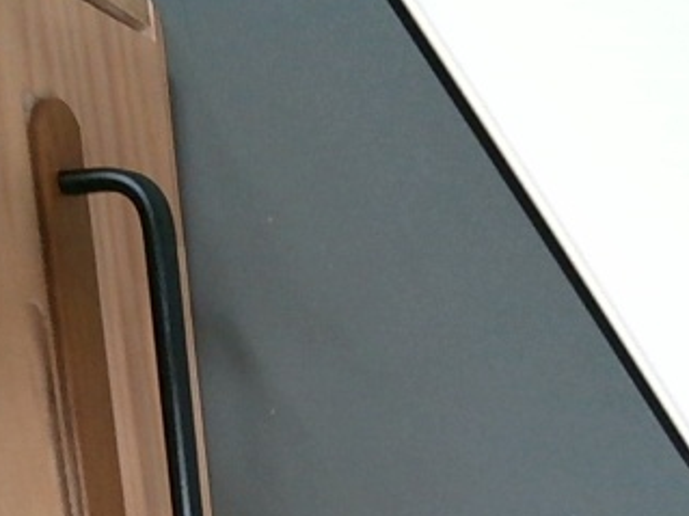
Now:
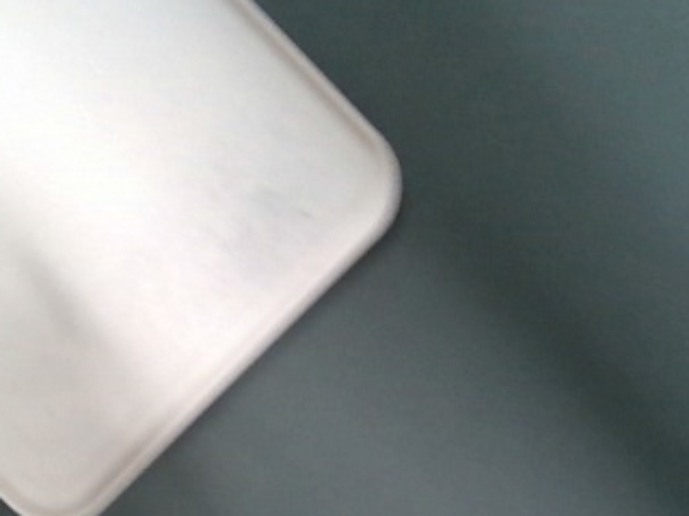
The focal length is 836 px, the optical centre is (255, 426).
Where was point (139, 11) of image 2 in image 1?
out of view
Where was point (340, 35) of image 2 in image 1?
out of view
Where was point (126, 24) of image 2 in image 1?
out of view
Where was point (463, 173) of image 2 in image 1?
out of view
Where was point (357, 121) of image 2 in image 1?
out of view
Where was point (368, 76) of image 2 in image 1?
out of view
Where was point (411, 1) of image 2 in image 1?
out of view
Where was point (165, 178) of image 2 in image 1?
out of view
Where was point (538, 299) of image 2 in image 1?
out of view
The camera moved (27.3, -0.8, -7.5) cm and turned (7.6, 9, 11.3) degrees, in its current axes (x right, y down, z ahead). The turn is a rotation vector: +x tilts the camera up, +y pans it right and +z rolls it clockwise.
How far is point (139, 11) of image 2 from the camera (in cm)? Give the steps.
In image 1: out of view, so can't triangulate
Depth ~ 42.4 cm
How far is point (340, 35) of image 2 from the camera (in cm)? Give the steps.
In image 1: out of view, so can't triangulate
Depth ~ 42.3 cm
